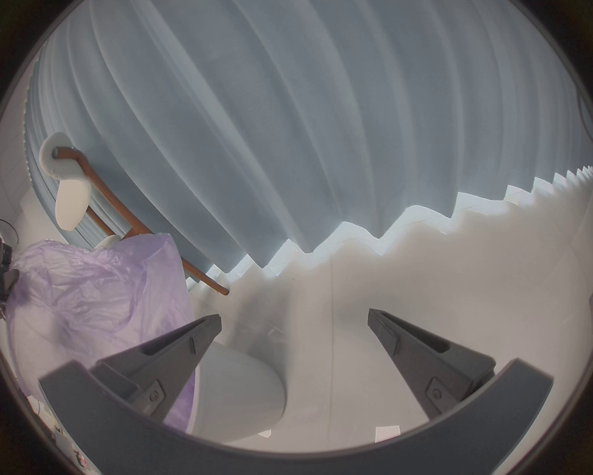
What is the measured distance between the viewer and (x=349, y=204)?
422 mm

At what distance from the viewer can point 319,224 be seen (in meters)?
0.454

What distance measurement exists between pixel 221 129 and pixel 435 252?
0.582 metres

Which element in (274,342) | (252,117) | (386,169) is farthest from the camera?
(274,342)

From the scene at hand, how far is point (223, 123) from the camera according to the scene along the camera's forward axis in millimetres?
250

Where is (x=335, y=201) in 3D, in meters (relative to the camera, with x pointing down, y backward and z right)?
(-0.107, -0.453, 0.116)

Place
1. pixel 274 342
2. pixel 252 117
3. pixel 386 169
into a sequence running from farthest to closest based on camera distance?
pixel 274 342 → pixel 386 169 → pixel 252 117

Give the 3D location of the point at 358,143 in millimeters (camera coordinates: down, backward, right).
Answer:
(-170, -254, 112)

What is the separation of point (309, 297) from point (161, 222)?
614 millimetres

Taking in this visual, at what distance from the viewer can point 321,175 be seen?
39.9cm

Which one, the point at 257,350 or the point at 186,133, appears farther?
the point at 257,350

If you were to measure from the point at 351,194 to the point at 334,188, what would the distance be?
0.056 meters

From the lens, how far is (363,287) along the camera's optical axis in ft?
1.200

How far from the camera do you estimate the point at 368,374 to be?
0.756 ft

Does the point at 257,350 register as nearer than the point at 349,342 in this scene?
No

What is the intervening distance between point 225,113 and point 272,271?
474 millimetres

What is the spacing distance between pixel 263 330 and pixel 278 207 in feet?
1.098

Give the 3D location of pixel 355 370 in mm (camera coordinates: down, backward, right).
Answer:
(260, -245, 117)

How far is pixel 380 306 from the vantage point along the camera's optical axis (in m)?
0.315

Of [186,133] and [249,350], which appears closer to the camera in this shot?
[186,133]

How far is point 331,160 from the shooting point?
0.353m

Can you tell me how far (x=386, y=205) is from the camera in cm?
35.4

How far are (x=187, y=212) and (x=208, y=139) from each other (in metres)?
0.262
